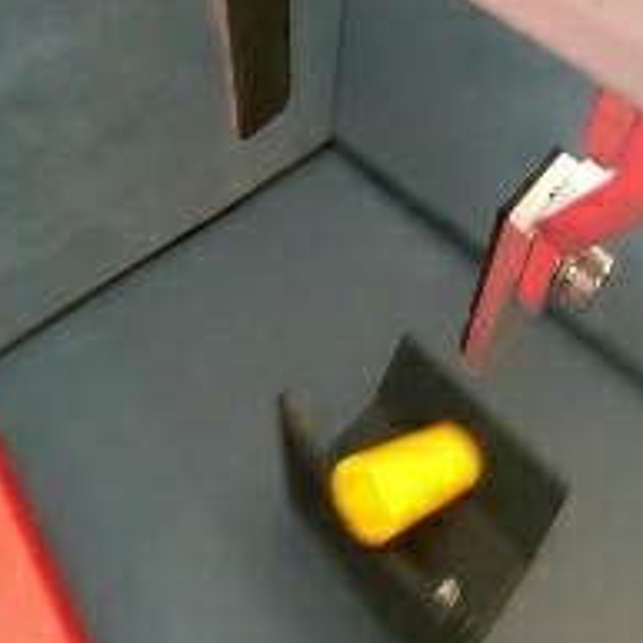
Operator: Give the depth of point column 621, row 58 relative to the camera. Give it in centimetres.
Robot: 6.2cm
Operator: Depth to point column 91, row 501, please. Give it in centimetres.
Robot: 32.2cm
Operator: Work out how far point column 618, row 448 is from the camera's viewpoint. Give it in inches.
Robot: 13.1in
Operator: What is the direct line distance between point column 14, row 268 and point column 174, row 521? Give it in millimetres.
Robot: 198mm
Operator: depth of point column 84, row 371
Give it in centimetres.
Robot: 37.7cm
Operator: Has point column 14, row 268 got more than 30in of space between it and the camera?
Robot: No
